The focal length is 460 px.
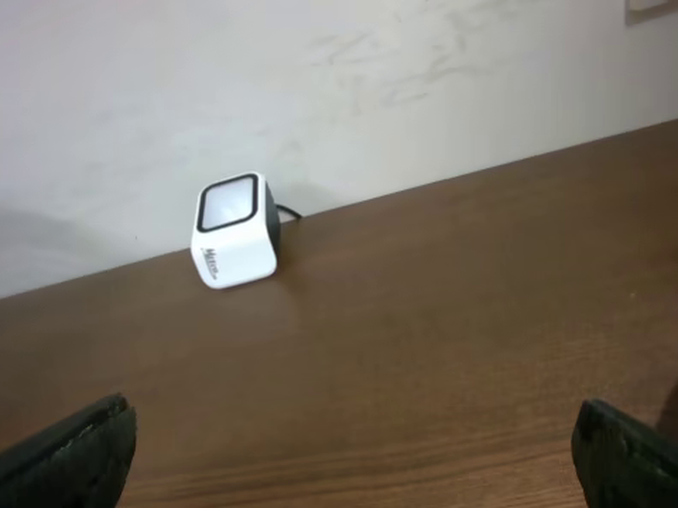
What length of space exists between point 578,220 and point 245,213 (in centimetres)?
34.9

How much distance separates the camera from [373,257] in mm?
489

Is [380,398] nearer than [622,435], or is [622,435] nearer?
[622,435]

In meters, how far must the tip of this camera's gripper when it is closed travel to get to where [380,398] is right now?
0.24

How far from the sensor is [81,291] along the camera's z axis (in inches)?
25.52

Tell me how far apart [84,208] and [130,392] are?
0.34 metres

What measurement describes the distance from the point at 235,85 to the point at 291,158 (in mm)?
112

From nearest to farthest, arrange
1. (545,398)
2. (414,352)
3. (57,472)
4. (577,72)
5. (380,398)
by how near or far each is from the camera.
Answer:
1. (57,472)
2. (545,398)
3. (380,398)
4. (414,352)
5. (577,72)

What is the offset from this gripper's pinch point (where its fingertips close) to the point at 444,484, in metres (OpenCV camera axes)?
(0.057, 0.095, 0.159)

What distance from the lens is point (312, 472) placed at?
28.7cm

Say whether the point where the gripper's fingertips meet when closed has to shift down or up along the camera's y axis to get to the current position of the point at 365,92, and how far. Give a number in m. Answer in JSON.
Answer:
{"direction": "up", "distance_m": 0.233}

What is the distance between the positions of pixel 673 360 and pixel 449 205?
30.3 cm

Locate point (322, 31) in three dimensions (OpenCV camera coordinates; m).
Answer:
(-0.018, -0.257, 0.527)

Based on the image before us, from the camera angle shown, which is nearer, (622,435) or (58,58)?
(622,435)

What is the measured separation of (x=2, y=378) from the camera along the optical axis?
50.0cm

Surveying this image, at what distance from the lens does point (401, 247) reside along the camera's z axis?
490 mm

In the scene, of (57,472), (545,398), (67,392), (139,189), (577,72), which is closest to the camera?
(57,472)

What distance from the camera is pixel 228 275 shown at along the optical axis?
51.5 cm

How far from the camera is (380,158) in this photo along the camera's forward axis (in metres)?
0.60

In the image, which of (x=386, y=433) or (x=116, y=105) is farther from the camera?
(x=116, y=105)

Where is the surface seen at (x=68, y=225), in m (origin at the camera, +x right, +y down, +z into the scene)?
(-0.385, -0.041, 0.660)

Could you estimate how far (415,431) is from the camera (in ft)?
0.95

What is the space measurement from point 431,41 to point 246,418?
1.478 ft

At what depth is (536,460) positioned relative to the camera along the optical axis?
24.9 centimetres

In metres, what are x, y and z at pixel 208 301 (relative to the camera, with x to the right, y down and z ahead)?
(-0.145, 0.053, 0.516)

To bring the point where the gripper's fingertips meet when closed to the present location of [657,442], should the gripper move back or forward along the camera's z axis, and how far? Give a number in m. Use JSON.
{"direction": "back", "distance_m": 0.024}

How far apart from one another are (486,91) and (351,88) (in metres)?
0.17
